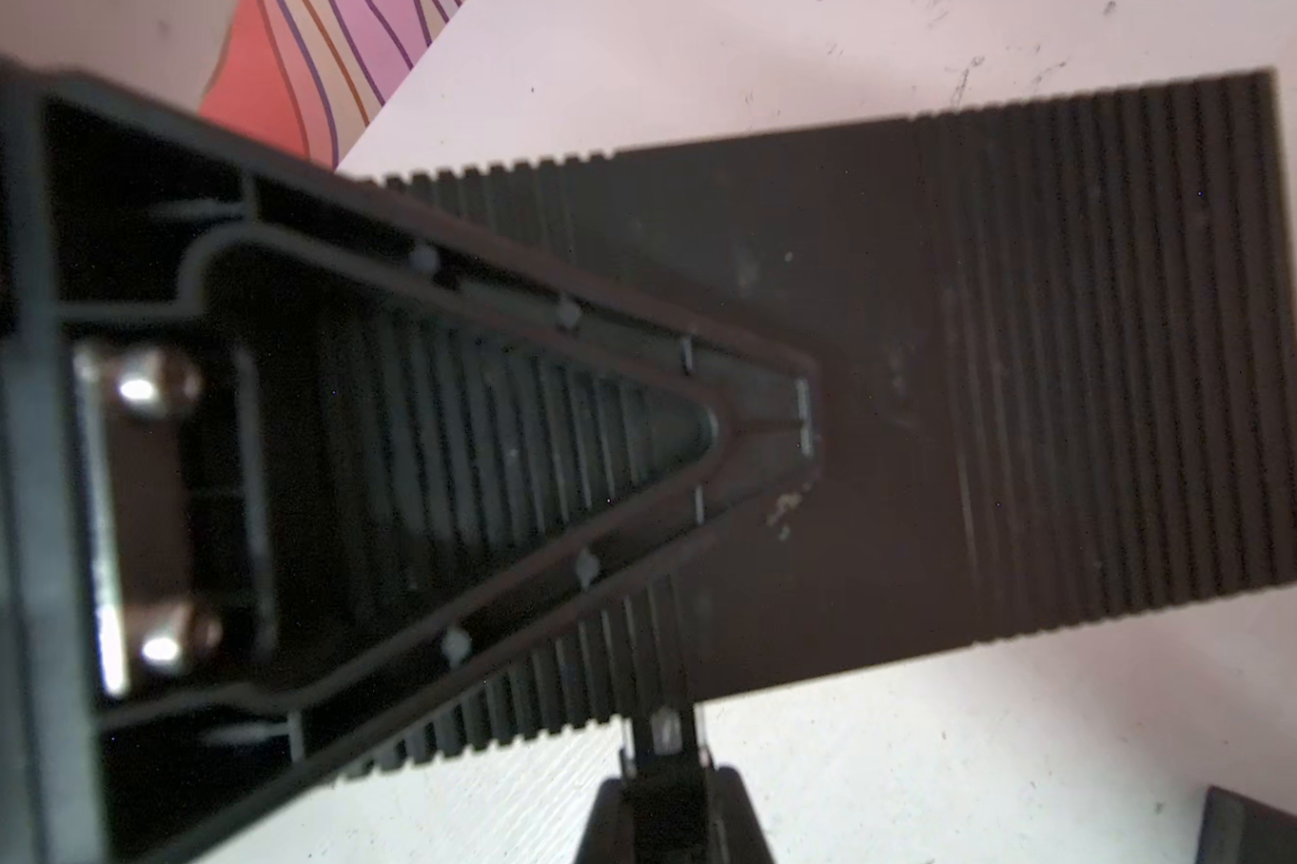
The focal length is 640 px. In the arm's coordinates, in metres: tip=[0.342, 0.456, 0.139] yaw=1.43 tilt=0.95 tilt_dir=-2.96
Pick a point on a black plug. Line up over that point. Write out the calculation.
Black plug: pixel (665, 832)
Going straight down, the gripper lands at: (656, 805)
Error right in the picture ≈ 0.003 m
Error up in the picture ≈ -0.003 m
Picture right, in the arm's axes = (cos(yaw), sin(yaw)) = (cos(1.43), sin(1.43)) = (0.140, 0.990)
Picture up, in the arm's axes = (-sin(yaw), cos(yaw)) = (-0.990, 0.140)
Move = error right × picture right + error up × picture up = 0.003 × (0.140, 0.990) + (-0.003) × (-0.990, 0.140) = (0.003, 0.003) m
Goal = tip + move = (0.342, 0.456) + (0.003, 0.003) = (0.345, 0.459) m
Length of the move = √(0.003² + 0.003²) = 0.004 m
Lined up already (within 0.02 m)? 0.004 < 0.02, so yes
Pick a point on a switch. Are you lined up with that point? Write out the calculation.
Switch: pixel (1019, 368)
Going straight down, the gripper lands at: (656, 805)
Error right in the picture ≈ 0.057 m
Error up in the picture ≈ 0.049 m
Picture right, in the arm's axes = (cos(yaw), sin(yaw)) = (cos(1.43), sin(1.43)) = (0.140, 0.990)
Picture up, in the arm's axes = (-sin(yaw), cos(yaw)) = (-0.990, 0.140)
Move = error right × picture right + error up × picture up = 0.057 × (0.140, 0.990) + 0.049 × (-0.990, 0.140) = (-0.041, 0.063) m
Goal = tip + move = (0.342, 0.456) + (-0.041, 0.063) = (0.301, 0.519) m
Length of the move = √((-0.041)² + 0.063²) = 0.075 m
Lined up (within 0.02 m)? 0.075 ≥ 0.02, so no
